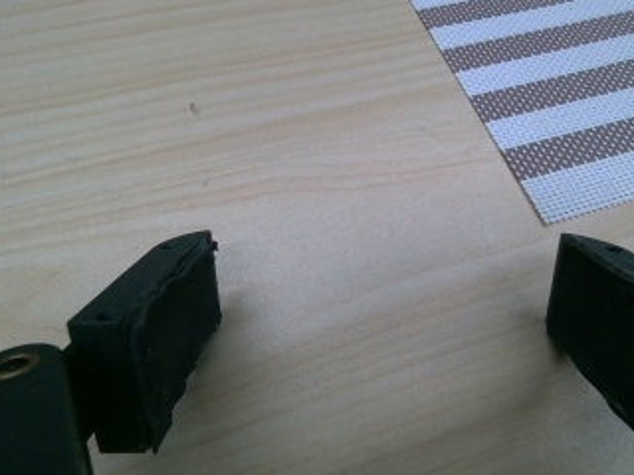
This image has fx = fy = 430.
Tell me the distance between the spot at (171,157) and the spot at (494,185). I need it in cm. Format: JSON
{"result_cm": 9.3}
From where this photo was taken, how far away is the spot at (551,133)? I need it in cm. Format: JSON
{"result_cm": 12.4}
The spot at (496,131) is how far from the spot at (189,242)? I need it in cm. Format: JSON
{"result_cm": 9.5}
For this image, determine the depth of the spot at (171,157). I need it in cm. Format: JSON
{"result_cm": 12.9}
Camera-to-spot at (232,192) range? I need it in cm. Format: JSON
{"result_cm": 12.2}
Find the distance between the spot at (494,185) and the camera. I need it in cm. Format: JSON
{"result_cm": 11.8}
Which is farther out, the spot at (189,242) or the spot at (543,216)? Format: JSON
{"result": "spot at (543,216)"}
